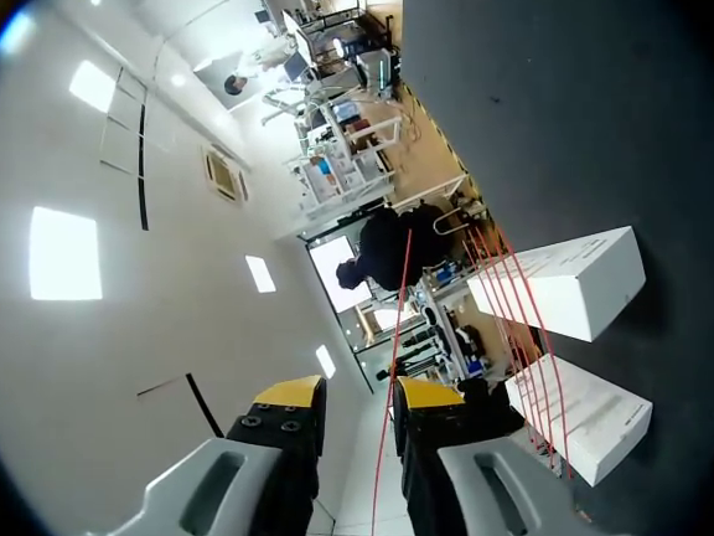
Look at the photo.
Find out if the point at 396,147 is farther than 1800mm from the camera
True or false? True.
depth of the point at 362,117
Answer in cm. ~437.7cm.
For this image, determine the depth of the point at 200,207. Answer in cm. ~274.0cm.
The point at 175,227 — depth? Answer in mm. ~2143mm.
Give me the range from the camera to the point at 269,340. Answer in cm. ~318.7cm.
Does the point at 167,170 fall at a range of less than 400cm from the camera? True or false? True.
